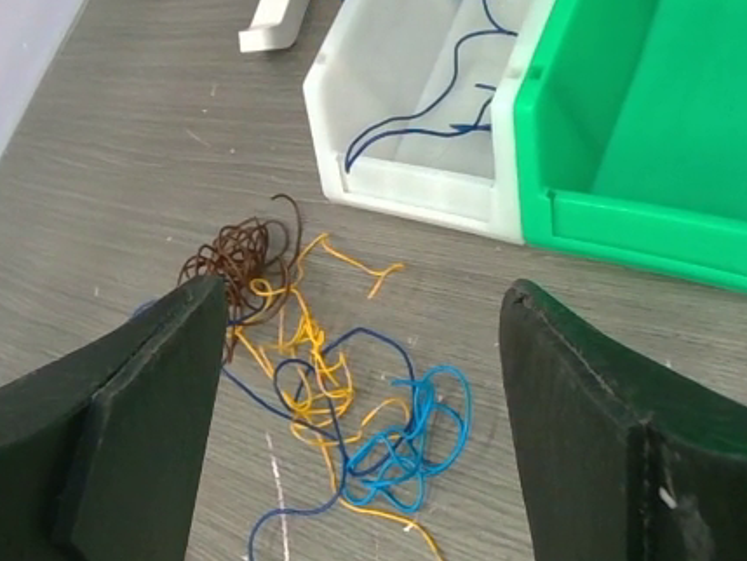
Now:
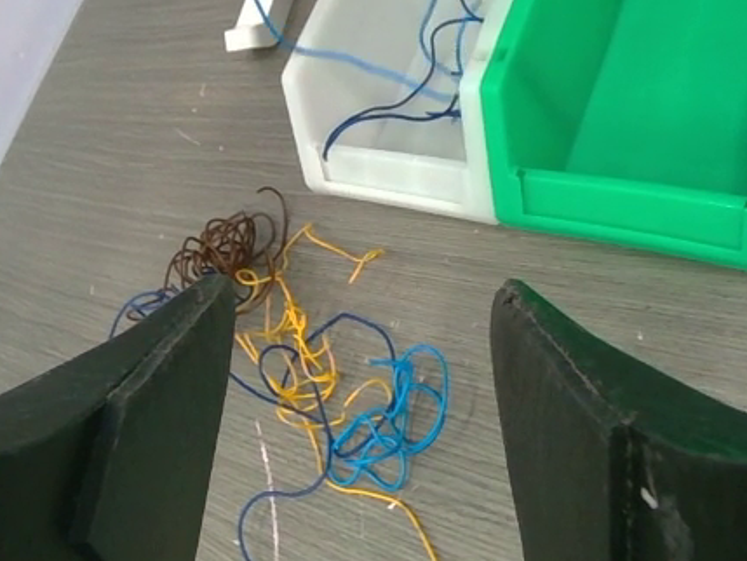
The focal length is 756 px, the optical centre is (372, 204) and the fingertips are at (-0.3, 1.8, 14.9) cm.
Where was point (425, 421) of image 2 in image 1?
[444, 442]
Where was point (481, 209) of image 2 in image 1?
[507, 229]
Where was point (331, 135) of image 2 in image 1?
[353, 145]
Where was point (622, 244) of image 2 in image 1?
[653, 270]
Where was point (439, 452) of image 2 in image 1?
[458, 474]
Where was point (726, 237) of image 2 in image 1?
out of view
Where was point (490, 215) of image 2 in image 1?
[516, 234]
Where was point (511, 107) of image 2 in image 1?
[543, 126]
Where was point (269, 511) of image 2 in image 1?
[279, 528]
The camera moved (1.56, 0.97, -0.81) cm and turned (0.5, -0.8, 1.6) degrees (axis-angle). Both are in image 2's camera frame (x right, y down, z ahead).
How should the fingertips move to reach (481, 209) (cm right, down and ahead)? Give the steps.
Match in image 1: (507, 229)
Lens distortion: small
With the camera's turn undone = (507, 229) rotated by (-0.5, 0.8, -1.6) degrees = (519, 232)
Parallax in x = 519 − 481 = 38 px
Pixels from centre = 519 − 372 = 147 px
Depth = (focal length × move right − pixels from centre × move ahead) / parallax = (756 × 1.56 − 147 × (-0.81)) / 38 = (1179.36 − (-119.07)) / 38 = 1298.43 / 38 = 34.2 cm
Right of the camera = (x − centre x) × depth / focal length = (481 − 372) × 34.2 / 756 = 4.9 cm
Down from the camera = (y − centre y) × depth / focal length = (209 − 204) × 34.2 / 756 = 0.2 cm
Offset = (right, down, depth) − fingertips = (4.9, 0.2, 34.2) − (-0.3, 1.8, 14.9) = (5.2, -1.6, 19.3) cm
If I closed now, would that point be between the fingertips? no
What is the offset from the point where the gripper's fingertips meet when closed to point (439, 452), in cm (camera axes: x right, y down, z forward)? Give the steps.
Match in image 1: (458, 474)
Lens distortion: small
With the camera's turn undone = (458, 474) rotated by (-0.5, 0.8, -1.6) degrees = (477, 479)
Parallax in x = 477 − 439 = 38 px
Pixels from centre = 477 − 372 = 105 px
Depth = (focal length × move right − pixels from centre × move ahead) / parallax = (756 × 1.56 − 105 × (-0.81)) / 38 = (1179.36 − (-85.05)) / 38 = 1264.41 / 38 = 33.3 cm
Right of the camera = (x − centre x) × depth / focal length = (439 − 372) × 33.3 / 756 = 3.0 cm
Down from the camera = (y − centre y) × depth / focal length = (452 − 204) × 33.3 / 756 = 10.9 cm
Offset = (right, down, depth) − fingertips = (3.0, 10.9, 33.3) − (-0.3, 1.8, 14.9) = (3.3, 9.1, 18.4) cm
If I closed now, would that point be between the fingertips? no
